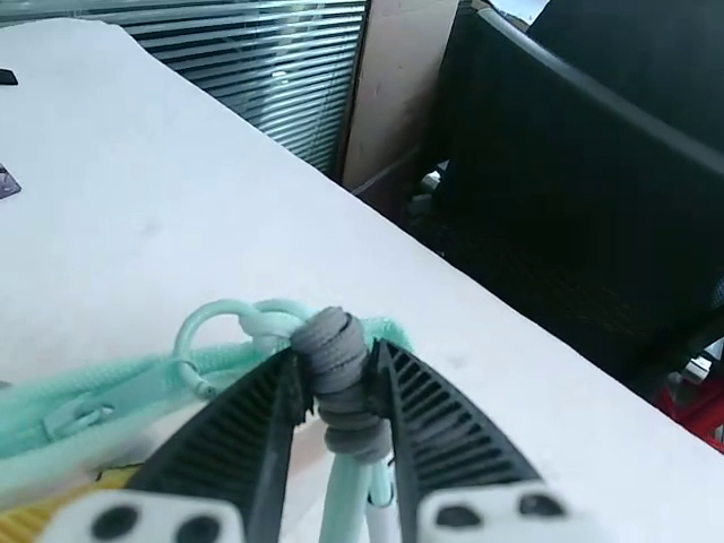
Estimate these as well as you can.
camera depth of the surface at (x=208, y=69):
104.9 cm
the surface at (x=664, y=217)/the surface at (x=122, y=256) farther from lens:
the surface at (x=664, y=217)
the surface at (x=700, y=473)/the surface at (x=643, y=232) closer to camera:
the surface at (x=700, y=473)
